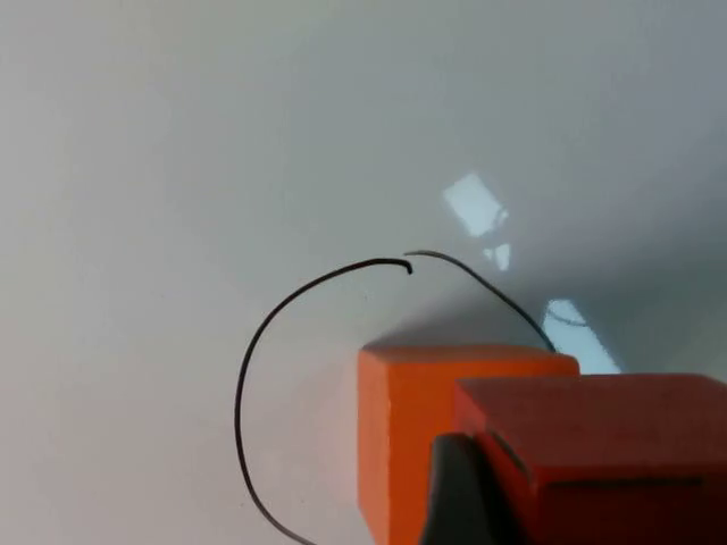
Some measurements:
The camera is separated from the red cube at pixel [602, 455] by 9 cm.
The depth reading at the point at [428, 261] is 23 cm.
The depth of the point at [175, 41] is 22 cm.
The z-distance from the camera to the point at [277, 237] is 22 cm.
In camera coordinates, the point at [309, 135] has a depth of 22 cm.
